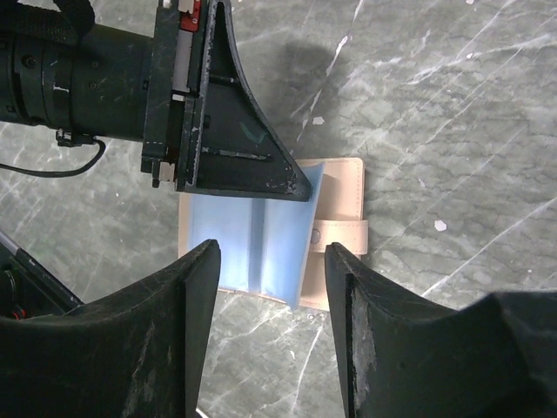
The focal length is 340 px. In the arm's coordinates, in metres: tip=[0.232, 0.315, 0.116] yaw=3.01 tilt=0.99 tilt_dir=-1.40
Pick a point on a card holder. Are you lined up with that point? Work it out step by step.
Card holder: pixel (339, 186)
Going straight down, the gripper lands at: (340, 236)
Gap right in the picture ≈ 0.000 m
Gap up in the picture ≈ 0.035 m
Picture right, in the arm's axes = (cos(yaw), sin(yaw)) = (cos(3.01), sin(3.01)) = (-0.991, 0.131)
Picture up, in the arm's axes = (-sin(yaw), cos(yaw)) = (-0.131, -0.991)
Move = gap right × picture right + gap up × picture up = 0.000 × (-0.991, 0.131) + 0.035 × (-0.131, -0.991) = (-0.005, -0.035) m
New position = tip + move = (0.232, 0.315) + (-0.005, -0.035) = (0.227, 0.280) m
Distance to move = √((-0.005)² + (-0.035)²) = 0.035 m
Lined up (within 0.02 m)? 0.035 ≥ 0.02, so no
